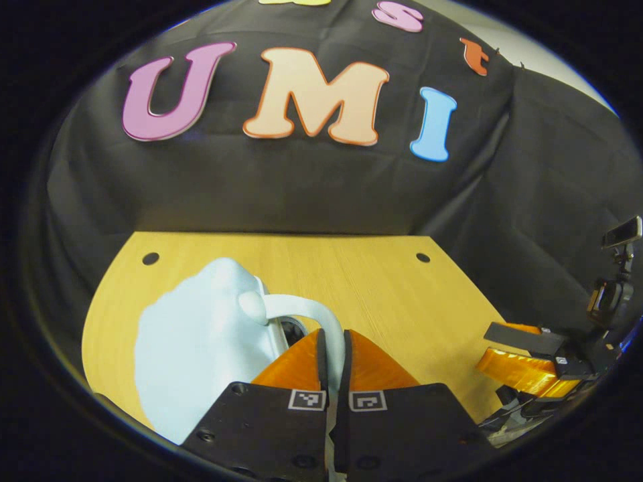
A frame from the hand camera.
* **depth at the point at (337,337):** 12.2 cm
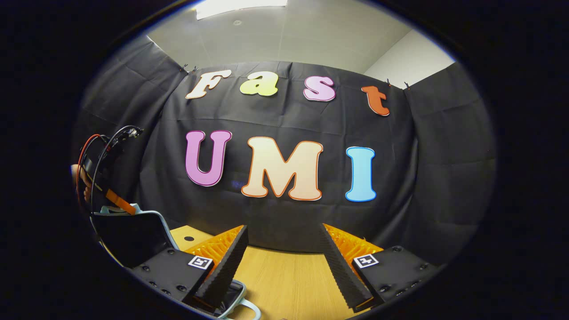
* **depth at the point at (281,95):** 76.1 cm
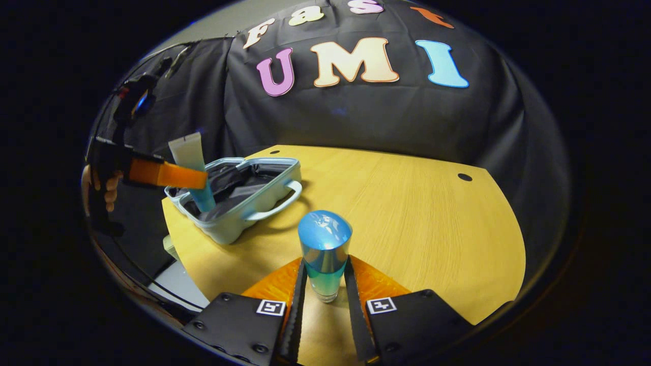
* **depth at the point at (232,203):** 39.9 cm
